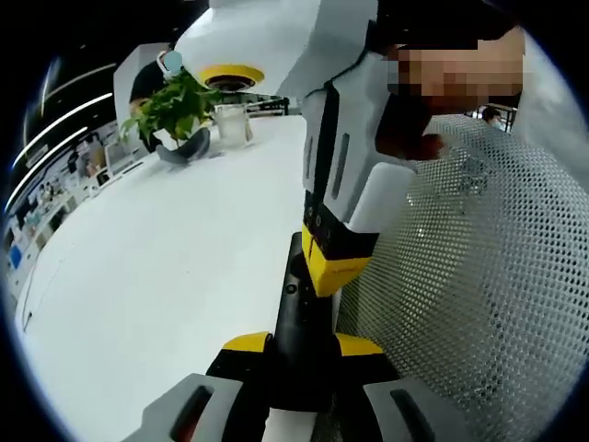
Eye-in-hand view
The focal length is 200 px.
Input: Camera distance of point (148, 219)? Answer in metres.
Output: 0.253 m
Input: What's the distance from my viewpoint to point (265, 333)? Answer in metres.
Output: 0.100 m
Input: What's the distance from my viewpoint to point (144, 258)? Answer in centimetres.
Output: 18.6 cm
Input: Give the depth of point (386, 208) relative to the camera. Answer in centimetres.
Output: 6.9 cm
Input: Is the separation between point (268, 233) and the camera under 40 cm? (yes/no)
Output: Yes
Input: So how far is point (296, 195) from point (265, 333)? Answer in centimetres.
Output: 21.1 cm
